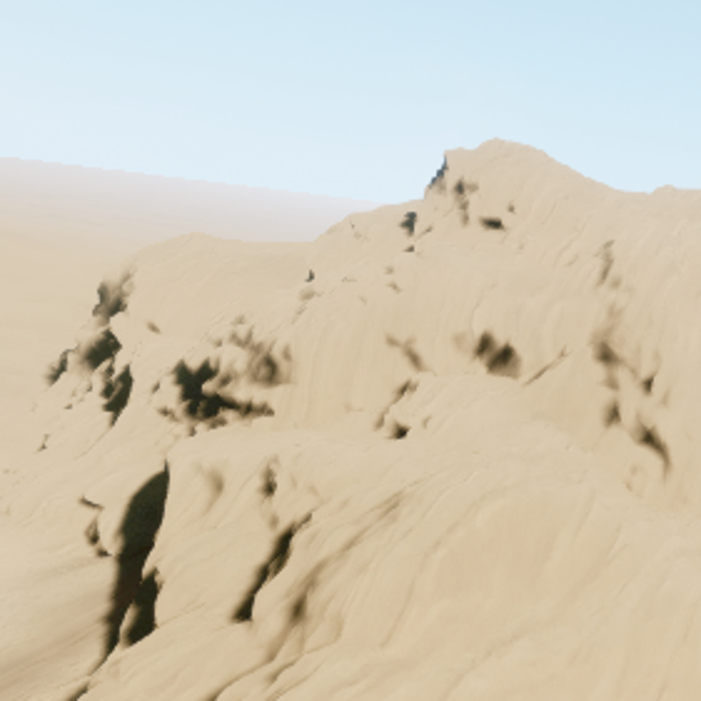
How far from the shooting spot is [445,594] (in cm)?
2354

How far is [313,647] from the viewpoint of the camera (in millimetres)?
23070

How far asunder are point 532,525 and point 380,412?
1556 cm

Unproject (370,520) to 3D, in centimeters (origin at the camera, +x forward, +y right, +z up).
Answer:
(2683, 82, -561)

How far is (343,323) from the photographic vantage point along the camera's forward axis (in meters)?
42.8

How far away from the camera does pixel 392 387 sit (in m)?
43.0

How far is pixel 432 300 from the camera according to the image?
137 feet

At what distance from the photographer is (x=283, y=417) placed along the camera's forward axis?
1710 inches

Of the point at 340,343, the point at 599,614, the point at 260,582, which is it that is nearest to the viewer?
the point at 599,614

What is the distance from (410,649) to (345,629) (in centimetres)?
190

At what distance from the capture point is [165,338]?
60121mm

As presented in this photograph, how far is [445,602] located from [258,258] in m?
52.0

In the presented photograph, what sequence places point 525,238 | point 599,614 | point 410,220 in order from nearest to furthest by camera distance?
point 599,614, point 525,238, point 410,220

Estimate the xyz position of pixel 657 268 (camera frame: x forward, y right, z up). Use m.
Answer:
(40.48, 16.39, 4.36)

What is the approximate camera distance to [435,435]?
3659 cm

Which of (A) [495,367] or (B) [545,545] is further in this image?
(A) [495,367]

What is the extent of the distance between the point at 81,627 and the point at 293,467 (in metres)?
11.7

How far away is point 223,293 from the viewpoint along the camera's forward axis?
66.6 metres

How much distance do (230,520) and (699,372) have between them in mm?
23509

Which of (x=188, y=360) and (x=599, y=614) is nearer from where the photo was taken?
(x=599, y=614)

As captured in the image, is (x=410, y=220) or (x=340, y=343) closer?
(x=340, y=343)

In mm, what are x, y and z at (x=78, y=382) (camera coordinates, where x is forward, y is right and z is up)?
(70282, -22093, -2612)

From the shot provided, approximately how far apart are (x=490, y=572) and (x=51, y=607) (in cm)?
2330
